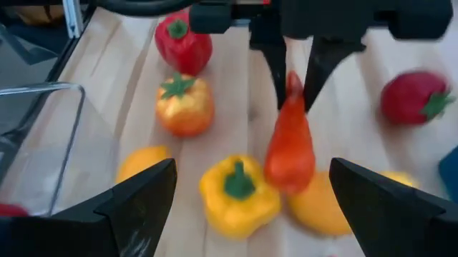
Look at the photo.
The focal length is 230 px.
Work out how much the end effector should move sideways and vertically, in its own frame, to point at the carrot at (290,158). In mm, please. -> right: 32 / down: 23
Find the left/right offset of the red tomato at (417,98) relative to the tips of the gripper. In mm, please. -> right: 202
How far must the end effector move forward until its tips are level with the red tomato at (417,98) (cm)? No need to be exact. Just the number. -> 17
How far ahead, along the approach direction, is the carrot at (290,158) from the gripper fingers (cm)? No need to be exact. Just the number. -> 6
